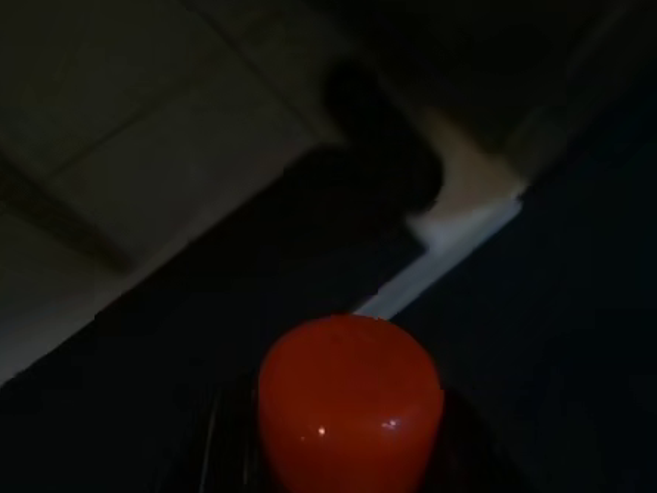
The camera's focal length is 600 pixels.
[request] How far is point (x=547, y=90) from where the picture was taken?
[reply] Around 526 mm
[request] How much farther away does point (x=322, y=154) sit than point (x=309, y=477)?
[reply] Around 567 mm
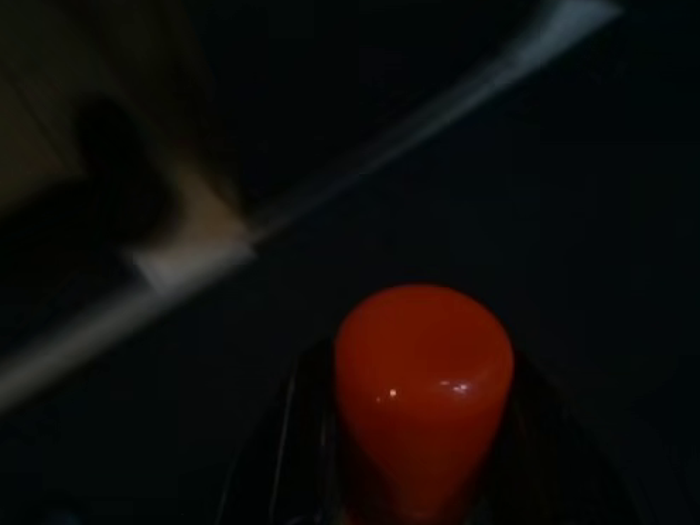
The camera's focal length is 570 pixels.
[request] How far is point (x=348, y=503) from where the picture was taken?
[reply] Around 88 mm
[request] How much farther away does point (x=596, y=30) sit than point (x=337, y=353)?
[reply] Around 713 mm
